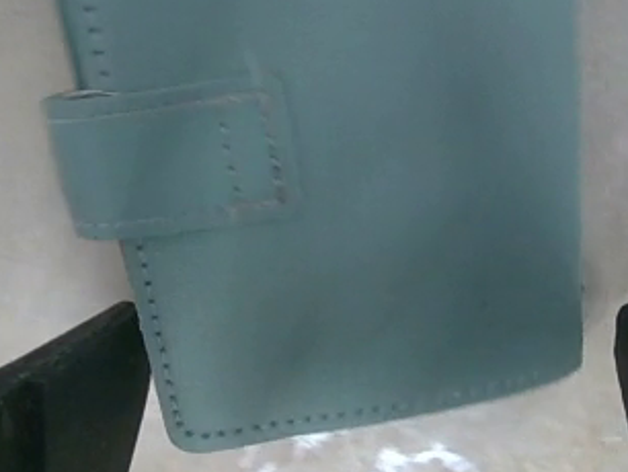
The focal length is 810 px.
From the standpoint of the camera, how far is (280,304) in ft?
0.441

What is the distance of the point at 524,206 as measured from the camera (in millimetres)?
134

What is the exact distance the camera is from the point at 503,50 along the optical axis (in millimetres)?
125

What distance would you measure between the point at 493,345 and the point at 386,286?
2.4 centimetres

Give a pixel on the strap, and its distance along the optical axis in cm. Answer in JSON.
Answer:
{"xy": [175, 152], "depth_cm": 12.3}

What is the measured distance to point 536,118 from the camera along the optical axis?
0.425 feet

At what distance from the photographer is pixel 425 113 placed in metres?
0.126

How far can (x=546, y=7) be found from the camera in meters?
0.124

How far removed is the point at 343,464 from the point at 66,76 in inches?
3.68

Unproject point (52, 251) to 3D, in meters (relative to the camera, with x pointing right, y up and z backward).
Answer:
(-0.048, -0.003, -0.153)

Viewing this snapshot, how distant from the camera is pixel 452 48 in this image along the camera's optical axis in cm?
12.3

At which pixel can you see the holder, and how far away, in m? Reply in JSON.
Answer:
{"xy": [325, 81], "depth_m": 0.122}

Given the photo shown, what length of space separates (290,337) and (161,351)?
0.021 meters

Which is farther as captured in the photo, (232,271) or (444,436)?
(444,436)

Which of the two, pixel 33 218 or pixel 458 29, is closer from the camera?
pixel 458 29

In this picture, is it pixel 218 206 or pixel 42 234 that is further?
pixel 42 234

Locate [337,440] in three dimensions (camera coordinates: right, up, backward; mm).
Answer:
(5, -42, -167)

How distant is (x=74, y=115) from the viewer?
12.0cm

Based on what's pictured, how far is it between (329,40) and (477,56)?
0.077 ft
